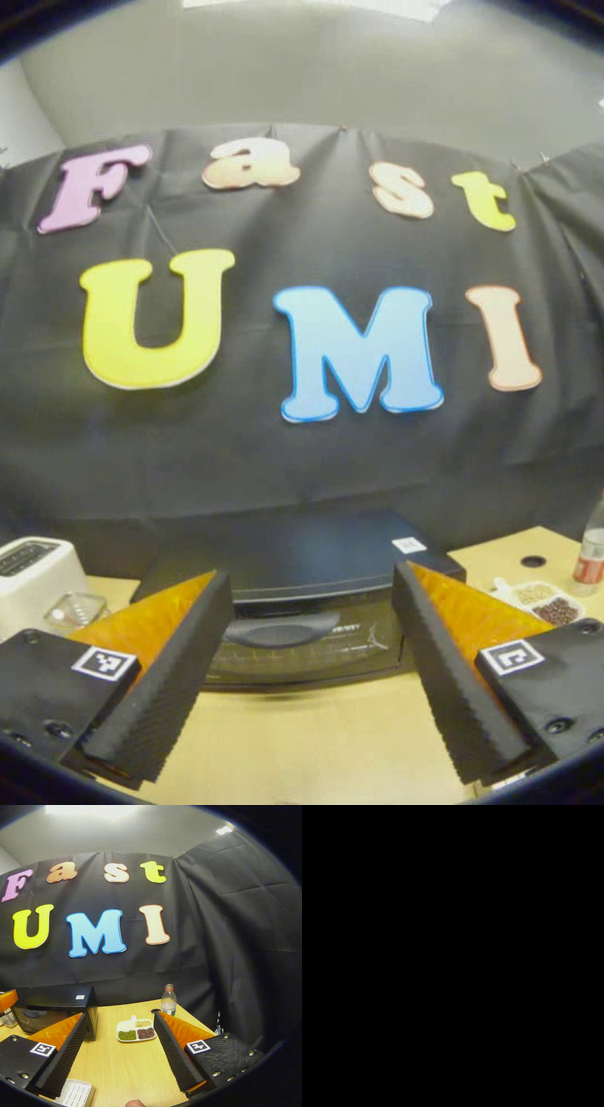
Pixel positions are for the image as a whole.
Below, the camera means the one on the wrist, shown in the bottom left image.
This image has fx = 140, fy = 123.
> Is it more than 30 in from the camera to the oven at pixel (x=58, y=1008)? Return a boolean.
false
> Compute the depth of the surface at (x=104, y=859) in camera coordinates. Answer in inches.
~28.8 in
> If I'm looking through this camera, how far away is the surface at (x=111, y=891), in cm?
~73.9 cm
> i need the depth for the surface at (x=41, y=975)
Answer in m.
~0.607 m
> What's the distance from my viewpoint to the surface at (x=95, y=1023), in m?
~0.450 m
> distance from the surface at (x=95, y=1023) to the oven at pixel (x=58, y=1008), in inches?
~7.6 in
